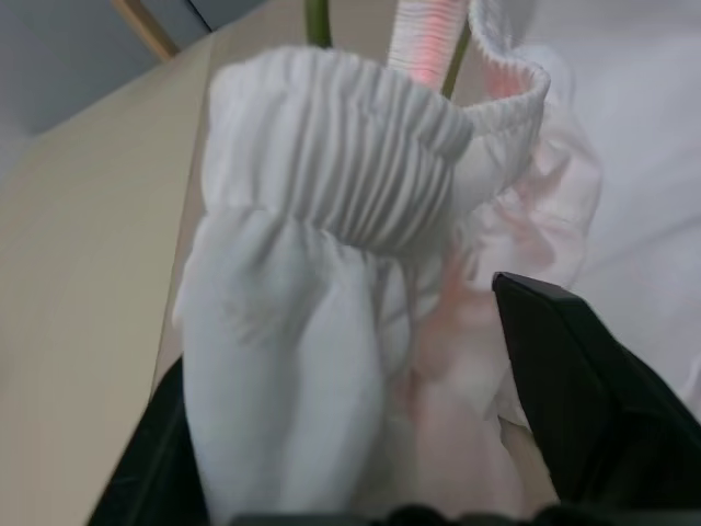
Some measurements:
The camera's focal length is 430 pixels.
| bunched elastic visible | Yes |
